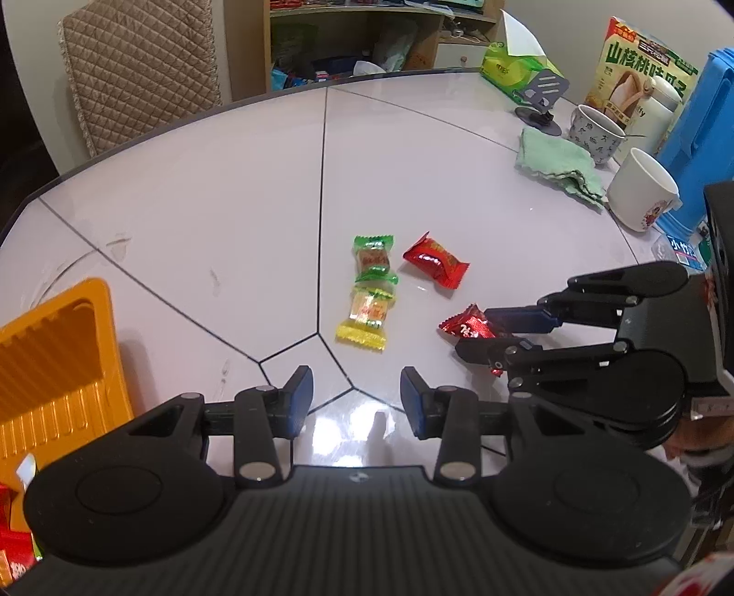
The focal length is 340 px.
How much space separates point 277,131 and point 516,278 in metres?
0.301

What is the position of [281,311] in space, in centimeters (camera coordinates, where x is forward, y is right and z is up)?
(23.5, -5.3, -1.5)

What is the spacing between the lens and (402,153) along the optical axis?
35.3 cm

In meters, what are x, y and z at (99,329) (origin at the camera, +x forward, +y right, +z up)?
(0.139, -0.134, -0.021)

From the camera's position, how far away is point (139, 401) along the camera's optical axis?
18.5 centimetres

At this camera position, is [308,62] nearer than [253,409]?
No

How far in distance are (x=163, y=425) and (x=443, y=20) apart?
124.9 cm

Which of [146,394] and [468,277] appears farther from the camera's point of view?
[468,277]

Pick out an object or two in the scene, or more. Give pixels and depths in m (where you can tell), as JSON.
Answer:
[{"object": "patterned mug", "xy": [594, 133], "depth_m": 0.370}, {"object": "phone stand", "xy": [542, 99], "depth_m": 0.416}, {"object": "blue container", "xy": [702, 138]}, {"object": "white mug", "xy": [642, 190], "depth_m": 0.288}, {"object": "orange plastic tray", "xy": [55, 358]}, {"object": "yellow candy", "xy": [367, 317], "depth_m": 0.224}]

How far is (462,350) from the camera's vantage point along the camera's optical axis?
0.705ft

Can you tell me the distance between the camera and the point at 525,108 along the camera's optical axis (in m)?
0.483

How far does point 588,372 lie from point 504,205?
0.777 feet

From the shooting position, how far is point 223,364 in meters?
0.208

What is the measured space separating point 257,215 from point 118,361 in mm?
181

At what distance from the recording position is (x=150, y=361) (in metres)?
0.202

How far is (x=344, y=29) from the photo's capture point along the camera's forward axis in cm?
105.7

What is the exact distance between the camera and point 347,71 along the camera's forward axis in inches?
39.61

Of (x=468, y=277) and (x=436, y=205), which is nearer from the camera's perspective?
(x=468, y=277)
